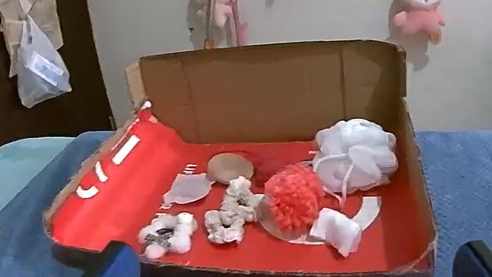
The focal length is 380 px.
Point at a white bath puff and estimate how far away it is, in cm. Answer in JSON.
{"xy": [356, 155], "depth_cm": 39.1}
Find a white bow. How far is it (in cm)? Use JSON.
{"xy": [168, 233], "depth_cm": 34.5}
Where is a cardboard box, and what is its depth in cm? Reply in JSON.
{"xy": [269, 83], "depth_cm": 48.7}
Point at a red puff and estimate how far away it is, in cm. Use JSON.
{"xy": [292, 201], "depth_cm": 34.3}
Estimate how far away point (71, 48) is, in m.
1.414
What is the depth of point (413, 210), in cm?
33.7
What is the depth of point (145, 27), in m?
1.490
